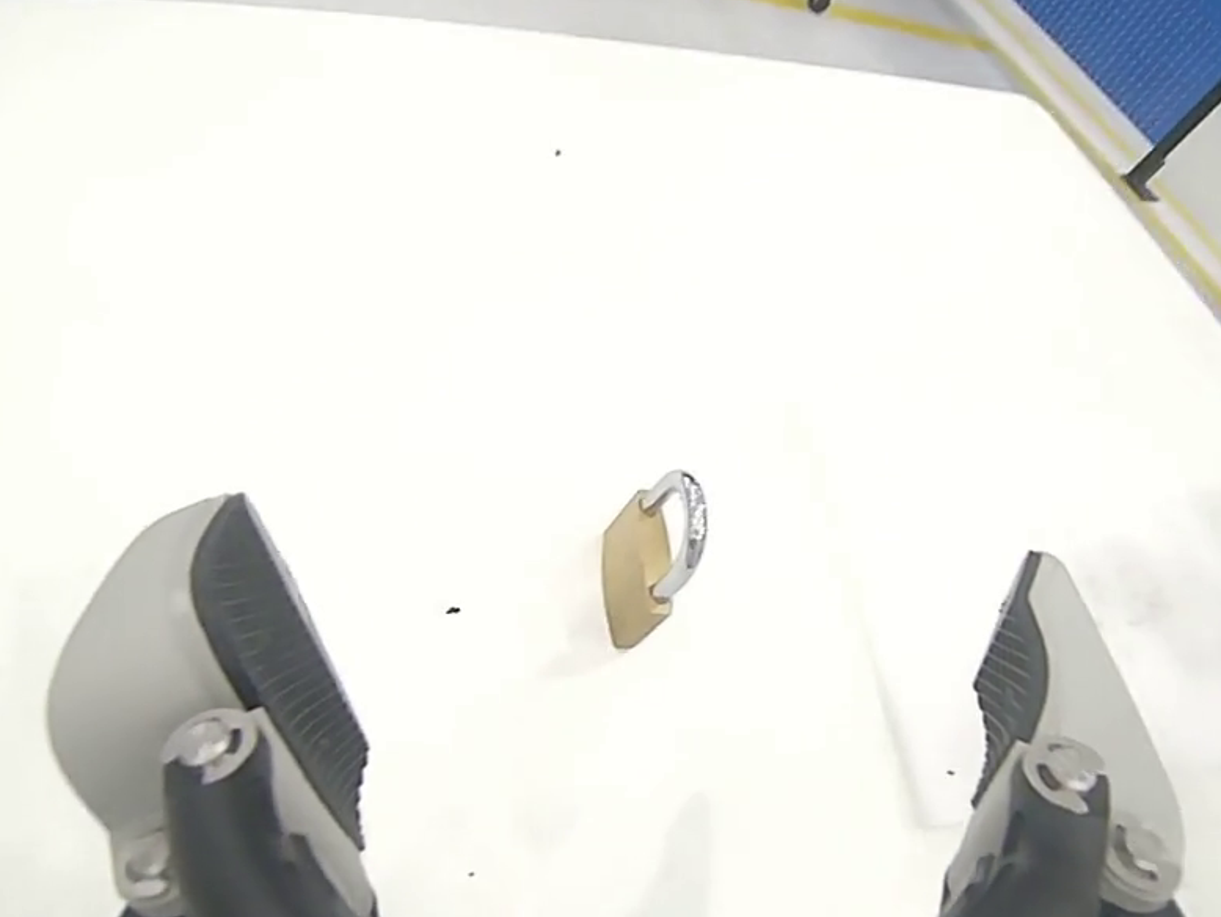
Query: Depth of the brass padlock at pixel (641,570) from the viewer? Reply in plain English.
Result: Along the camera's viewing axis, the brass padlock at pixel (641,570) is 241 mm out.
Query: I'm curious how long the brass padlock at pixel (641,570) is. Reply in plain English.
Result: Based on the photo, the length of the brass padlock at pixel (641,570) is estimated at 57 mm.
